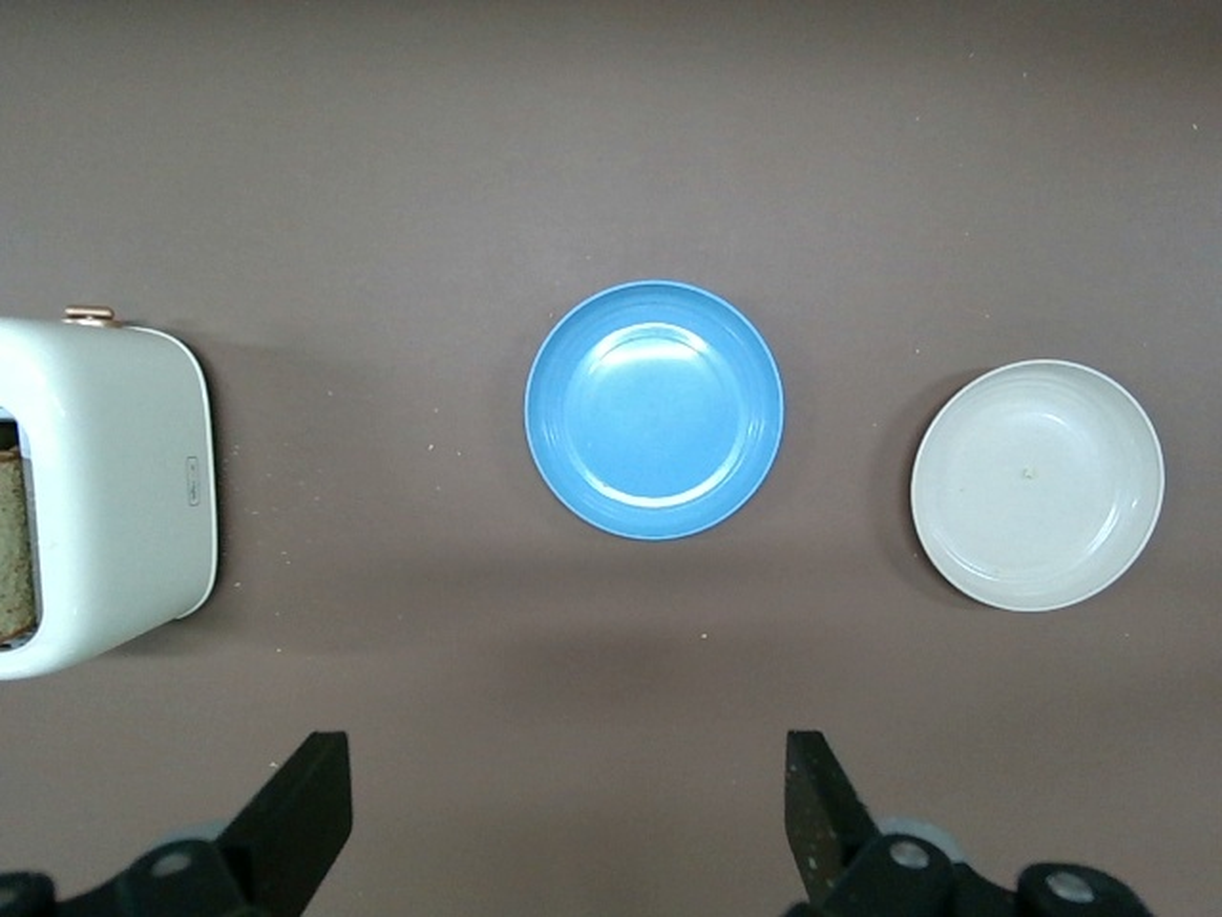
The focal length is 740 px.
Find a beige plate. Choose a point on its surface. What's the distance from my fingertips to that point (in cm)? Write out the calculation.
Where the fingertips would meet: at (570, 746), depth: about 16.4 cm
Beige plate: at (1037, 486), depth: about 59.1 cm
Ahead = object depth - fingertip depth = 59.1 - 16.4 = 42.7 cm
Right of the fingertips: about 34.8 cm
Down from the fingertips: about -4.7 cm
Total distance = sqrt(ahead^2 + right^2 + down^2) = sqrt(42.7^2 + 34.8^2 + (-4.7)^2) = 55.3 cm
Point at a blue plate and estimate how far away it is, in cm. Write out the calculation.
Position in the image: (655, 411)
Opposite edges: (654, 281), (654, 539)
Span in pixels = 539 - 281 = 258 px
Real span: about 20.0 cm
Depth = focal length * real span / span in pixels = 740 * 20.0 / 258 = 57.4 cm
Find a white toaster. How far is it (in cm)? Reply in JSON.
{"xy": [107, 497], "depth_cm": 46.5}
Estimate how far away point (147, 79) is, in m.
0.569
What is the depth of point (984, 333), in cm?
58.6
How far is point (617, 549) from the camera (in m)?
0.605
